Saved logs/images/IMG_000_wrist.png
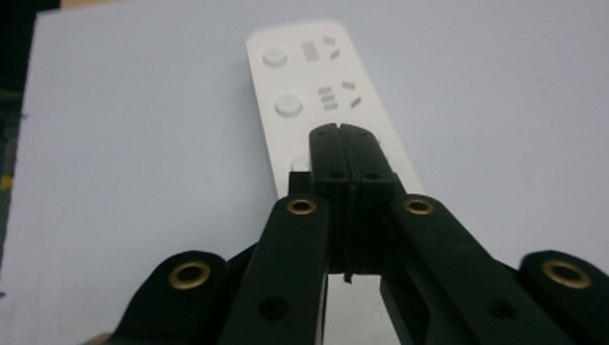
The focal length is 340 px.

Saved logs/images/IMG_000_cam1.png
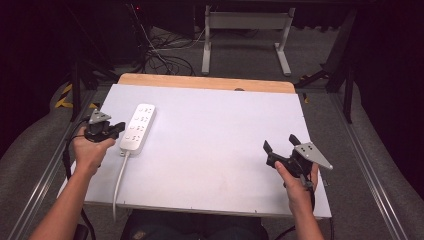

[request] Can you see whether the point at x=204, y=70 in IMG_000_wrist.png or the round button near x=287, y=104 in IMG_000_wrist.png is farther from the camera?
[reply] the point at x=204, y=70 in IMG_000_wrist.png
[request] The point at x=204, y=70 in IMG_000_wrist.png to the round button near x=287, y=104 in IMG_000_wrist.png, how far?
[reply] 10.6 centimetres
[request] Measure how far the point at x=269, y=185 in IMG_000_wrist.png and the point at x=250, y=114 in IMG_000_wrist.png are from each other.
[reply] 6.0 centimetres
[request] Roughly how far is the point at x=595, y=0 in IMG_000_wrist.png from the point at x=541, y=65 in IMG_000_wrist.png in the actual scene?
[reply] 12.0 centimetres
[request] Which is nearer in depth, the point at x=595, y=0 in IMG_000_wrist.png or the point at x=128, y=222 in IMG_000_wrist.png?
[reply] the point at x=128, y=222 in IMG_000_wrist.png
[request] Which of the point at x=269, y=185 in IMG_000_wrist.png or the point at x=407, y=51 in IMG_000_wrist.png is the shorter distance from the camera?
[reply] the point at x=269, y=185 in IMG_000_wrist.png
